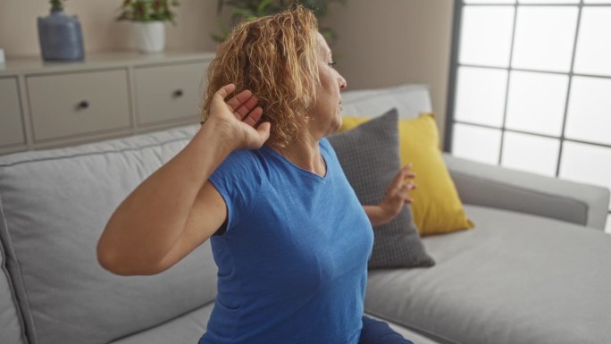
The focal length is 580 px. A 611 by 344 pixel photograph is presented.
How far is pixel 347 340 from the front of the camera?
121cm

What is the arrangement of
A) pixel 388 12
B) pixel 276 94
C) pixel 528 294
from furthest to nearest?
1. pixel 388 12
2. pixel 528 294
3. pixel 276 94

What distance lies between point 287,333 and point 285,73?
1.60ft

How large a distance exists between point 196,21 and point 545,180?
2.43 meters

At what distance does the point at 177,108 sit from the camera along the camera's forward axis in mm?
3092

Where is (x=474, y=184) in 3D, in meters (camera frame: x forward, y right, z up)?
(2.30, 0.67, -0.05)

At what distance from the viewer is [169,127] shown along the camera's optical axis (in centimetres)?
310

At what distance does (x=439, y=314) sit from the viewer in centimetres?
154

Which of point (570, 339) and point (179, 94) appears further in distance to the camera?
point (179, 94)

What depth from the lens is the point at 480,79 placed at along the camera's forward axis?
3.25 metres

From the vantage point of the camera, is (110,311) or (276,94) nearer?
(276,94)

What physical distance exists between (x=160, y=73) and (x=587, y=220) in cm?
207

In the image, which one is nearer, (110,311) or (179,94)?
(110,311)

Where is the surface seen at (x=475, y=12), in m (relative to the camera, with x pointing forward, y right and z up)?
(3.19, 0.93, 0.88)

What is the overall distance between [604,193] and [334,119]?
1474 mm

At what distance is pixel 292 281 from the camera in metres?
1.04

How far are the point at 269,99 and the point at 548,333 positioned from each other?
921 millimetres

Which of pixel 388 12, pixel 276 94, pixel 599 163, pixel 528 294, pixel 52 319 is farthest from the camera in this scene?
pixel 388 12

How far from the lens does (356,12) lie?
365 cm

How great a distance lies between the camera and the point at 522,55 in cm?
306

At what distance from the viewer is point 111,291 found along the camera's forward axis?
135cm

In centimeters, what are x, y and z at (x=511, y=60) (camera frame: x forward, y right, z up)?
(311, 110, 60)

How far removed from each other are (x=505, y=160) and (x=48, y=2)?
8.55ft
